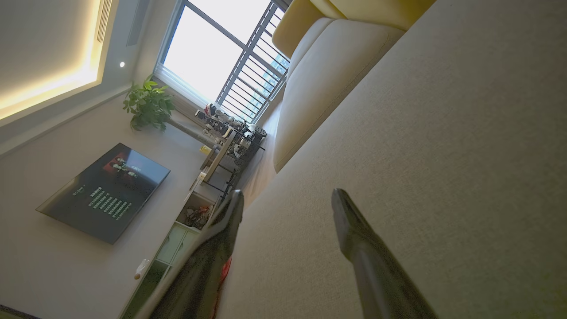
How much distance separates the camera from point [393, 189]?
20.8 centimetres.
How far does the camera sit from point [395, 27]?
55.8 centimetres.
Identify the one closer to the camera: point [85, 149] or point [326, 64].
Point [326, 64].
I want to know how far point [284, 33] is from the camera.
240.7 centimetres.
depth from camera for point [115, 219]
216.5 centimetres.
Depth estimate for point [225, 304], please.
39.6 centimetres.
